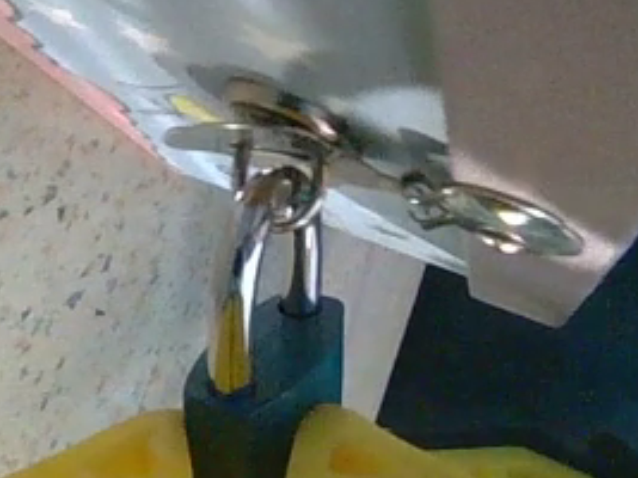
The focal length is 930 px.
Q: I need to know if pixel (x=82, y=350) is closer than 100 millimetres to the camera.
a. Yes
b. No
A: b
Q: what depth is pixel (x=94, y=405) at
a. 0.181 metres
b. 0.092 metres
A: a
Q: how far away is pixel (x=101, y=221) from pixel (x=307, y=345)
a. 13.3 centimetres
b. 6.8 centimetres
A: b
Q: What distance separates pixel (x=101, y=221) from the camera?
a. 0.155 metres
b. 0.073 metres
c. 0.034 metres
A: a
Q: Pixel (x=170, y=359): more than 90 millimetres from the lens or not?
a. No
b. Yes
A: b
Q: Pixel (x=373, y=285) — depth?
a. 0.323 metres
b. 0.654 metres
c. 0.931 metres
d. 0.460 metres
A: d
